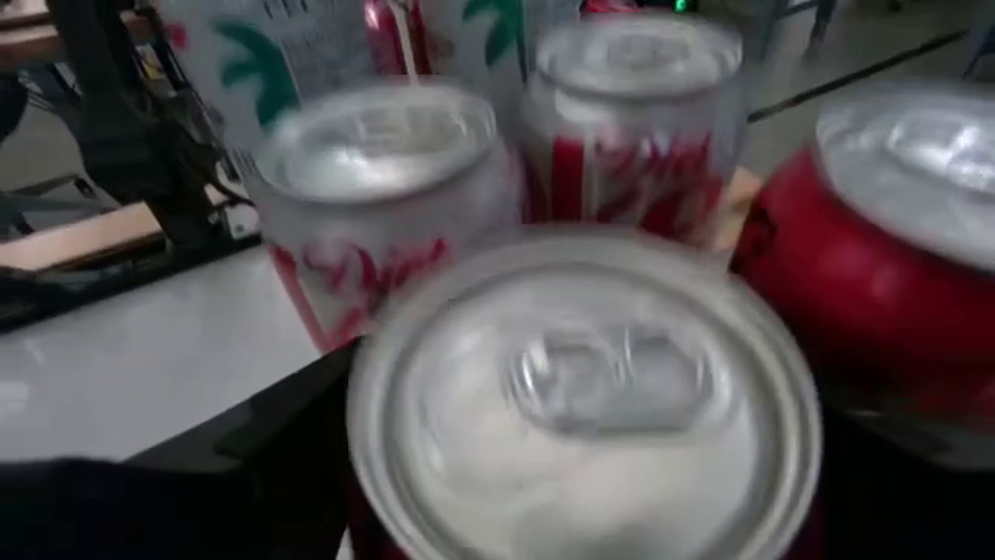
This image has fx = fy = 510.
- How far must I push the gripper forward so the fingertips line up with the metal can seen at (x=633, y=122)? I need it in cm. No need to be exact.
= 3
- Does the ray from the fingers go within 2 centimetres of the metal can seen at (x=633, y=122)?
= no
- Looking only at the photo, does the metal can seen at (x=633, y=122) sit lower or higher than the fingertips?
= higher
